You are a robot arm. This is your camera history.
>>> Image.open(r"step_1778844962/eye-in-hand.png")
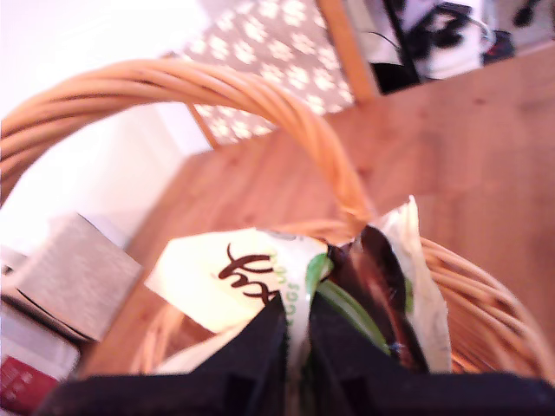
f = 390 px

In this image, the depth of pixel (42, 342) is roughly 452 mm.
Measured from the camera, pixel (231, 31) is 575 mm away.
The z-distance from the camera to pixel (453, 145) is 402 mm.
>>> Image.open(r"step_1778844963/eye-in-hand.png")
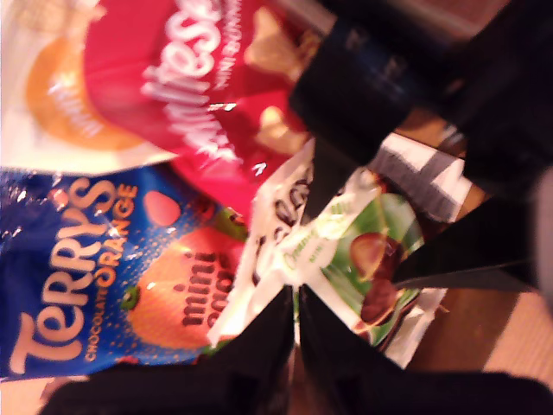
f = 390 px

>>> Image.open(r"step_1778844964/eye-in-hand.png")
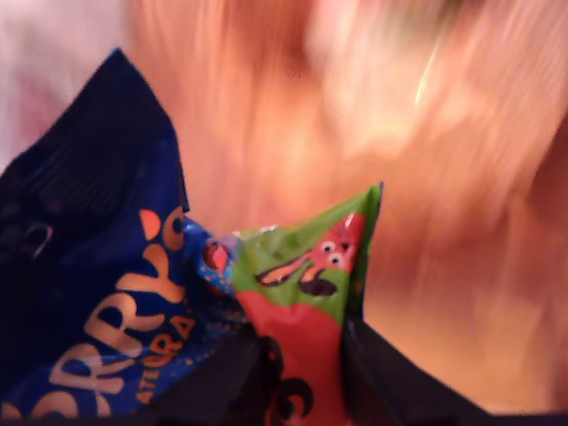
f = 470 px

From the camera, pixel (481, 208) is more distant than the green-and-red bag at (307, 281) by 169 mm.
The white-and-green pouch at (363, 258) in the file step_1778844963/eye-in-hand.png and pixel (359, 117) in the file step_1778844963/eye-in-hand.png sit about 100 mm from each other.
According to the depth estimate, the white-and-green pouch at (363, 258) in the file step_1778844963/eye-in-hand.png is 198 mm from the camera.
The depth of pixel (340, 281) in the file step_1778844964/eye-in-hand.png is 114 mm.
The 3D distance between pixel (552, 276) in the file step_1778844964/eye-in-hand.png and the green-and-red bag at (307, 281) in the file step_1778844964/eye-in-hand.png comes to 195 mm.
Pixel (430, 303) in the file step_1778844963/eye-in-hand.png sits 217 mm from the camera.
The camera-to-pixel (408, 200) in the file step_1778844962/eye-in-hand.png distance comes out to 379 mm.
